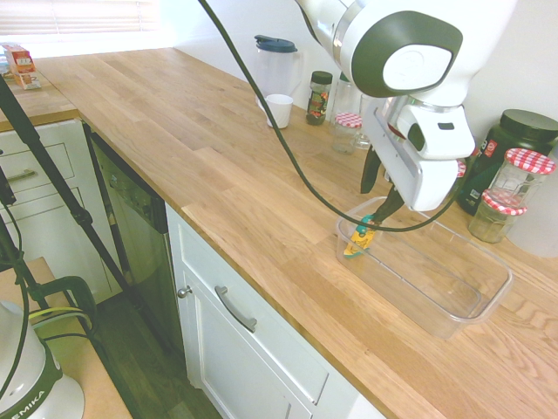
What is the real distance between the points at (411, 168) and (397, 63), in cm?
15.8
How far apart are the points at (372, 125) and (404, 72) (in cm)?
20.2
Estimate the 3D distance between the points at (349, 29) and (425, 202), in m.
0.22
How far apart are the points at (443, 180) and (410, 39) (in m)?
0.17
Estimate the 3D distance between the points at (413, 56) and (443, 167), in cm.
14.1
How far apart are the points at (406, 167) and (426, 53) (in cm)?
16.1
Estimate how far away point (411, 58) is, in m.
0.32
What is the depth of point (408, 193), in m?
0.45
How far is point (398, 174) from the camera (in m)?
0.47
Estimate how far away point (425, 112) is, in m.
0.40
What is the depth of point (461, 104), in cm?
40.0
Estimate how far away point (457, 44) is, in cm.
31.9
